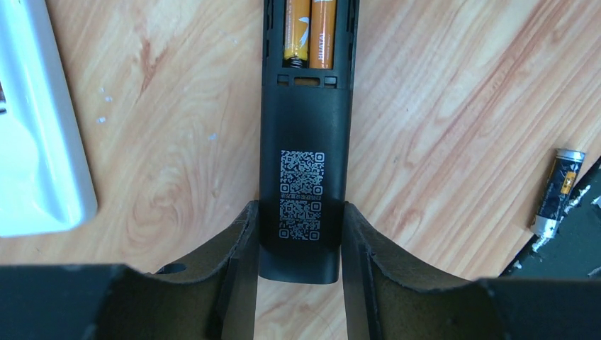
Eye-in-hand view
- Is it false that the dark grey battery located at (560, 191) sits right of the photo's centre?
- No.
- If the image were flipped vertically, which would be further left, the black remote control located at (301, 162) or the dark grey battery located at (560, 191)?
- The black remote control.
